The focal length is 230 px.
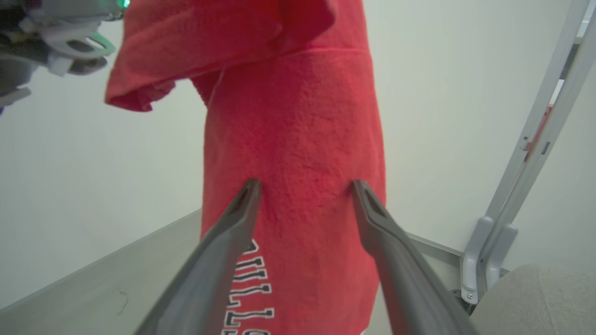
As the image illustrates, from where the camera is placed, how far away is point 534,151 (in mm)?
601

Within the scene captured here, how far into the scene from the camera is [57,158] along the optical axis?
1.711 feet

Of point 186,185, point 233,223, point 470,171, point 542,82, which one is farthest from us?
point 186,185

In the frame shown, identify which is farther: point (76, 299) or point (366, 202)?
point (76, 299)

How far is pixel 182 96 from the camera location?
0.751 meters

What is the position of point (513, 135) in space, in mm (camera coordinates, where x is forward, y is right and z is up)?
(618, 605, 85)

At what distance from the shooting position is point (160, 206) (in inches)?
30.45

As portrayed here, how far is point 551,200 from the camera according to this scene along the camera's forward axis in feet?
1.983

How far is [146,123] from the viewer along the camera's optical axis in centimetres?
67.8

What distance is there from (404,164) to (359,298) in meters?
0.737

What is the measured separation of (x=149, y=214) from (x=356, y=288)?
800 mm

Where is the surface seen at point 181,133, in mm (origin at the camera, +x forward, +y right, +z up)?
(777, -391, 110)

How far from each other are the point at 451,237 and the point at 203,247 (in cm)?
93.9

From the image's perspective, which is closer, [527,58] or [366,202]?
[366,202]

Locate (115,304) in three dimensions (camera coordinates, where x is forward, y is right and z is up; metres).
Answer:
(0.601, -0.495, -0.378)

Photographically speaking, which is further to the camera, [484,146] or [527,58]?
[484,146]

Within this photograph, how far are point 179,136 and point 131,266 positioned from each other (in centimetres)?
45.0

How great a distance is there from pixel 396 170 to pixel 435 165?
0.123m

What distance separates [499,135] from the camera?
0.636 metres

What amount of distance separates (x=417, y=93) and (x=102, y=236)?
3.413ft

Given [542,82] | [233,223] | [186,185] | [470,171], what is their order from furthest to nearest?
[186,185] > [470,171] > [542,82] > [233,223]

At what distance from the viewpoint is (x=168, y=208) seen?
800 millimetres

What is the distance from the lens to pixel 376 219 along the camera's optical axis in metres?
0.087
